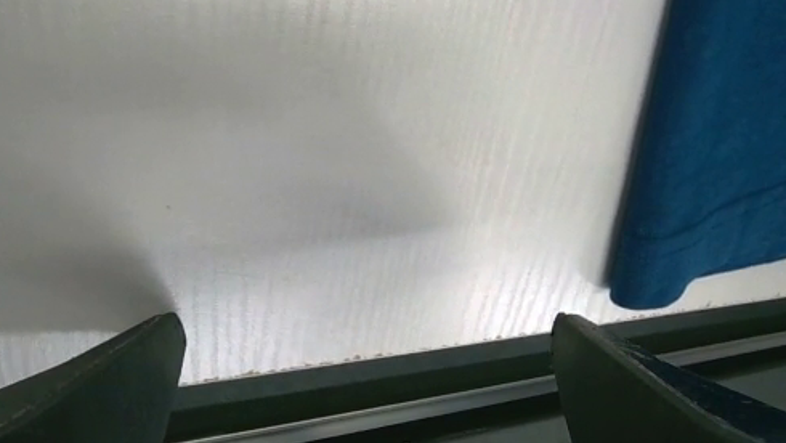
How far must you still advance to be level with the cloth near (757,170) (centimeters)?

6.8 centimeters.

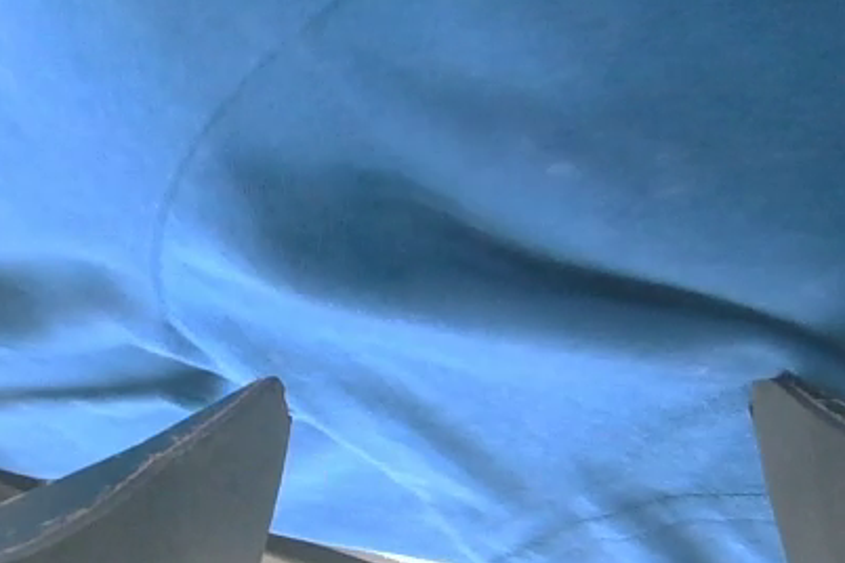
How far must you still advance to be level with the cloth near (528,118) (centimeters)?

2.5 centimeters.

